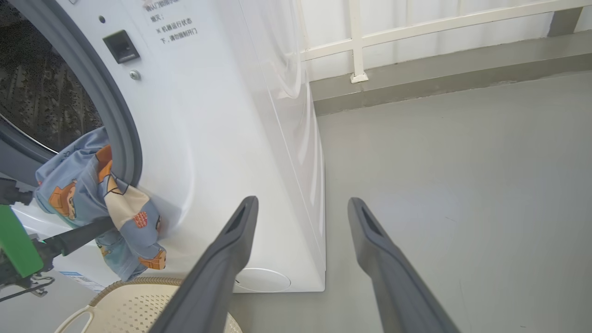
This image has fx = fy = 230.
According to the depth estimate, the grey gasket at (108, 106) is 207mm from the camera.
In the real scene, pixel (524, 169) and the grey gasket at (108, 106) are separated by 752mm, point to point.
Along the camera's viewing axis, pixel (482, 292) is 338mm out.
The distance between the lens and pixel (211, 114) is 188mm.
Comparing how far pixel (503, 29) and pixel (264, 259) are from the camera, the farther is pixel (503, 29).
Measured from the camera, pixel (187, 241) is 312mm away.
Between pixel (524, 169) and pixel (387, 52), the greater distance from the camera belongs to pixel (387, 52).
